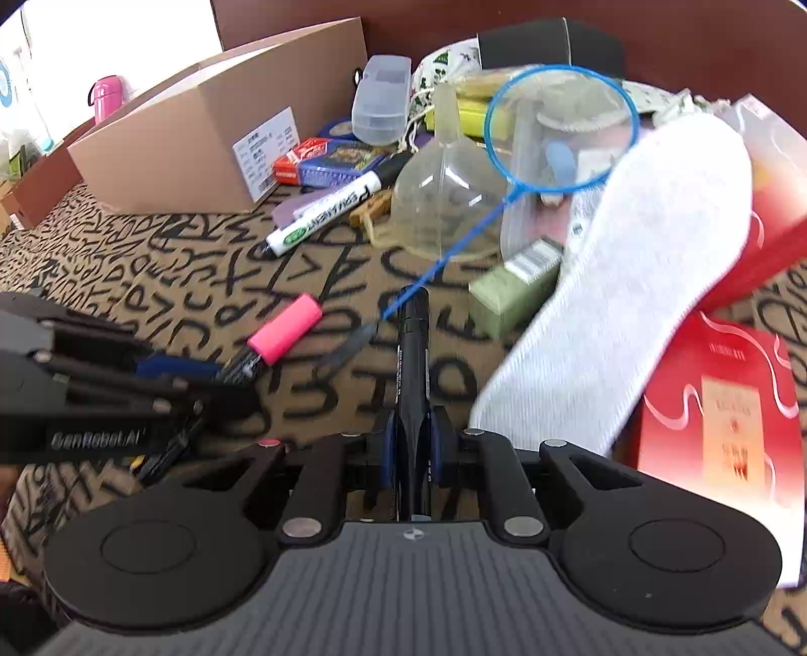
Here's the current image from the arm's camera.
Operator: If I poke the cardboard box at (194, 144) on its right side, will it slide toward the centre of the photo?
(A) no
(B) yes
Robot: (A) no
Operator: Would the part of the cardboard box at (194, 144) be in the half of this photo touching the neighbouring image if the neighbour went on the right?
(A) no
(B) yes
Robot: (A) no
